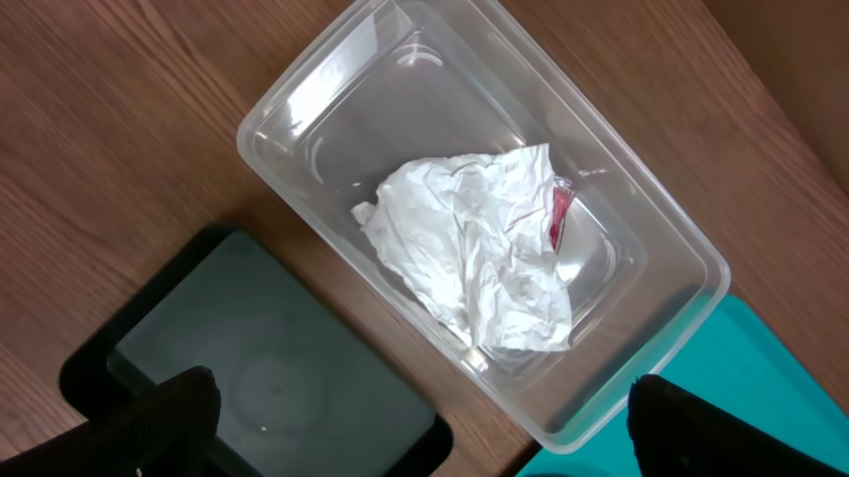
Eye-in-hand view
L/R of the white tissue w.r.t. gripper: Right
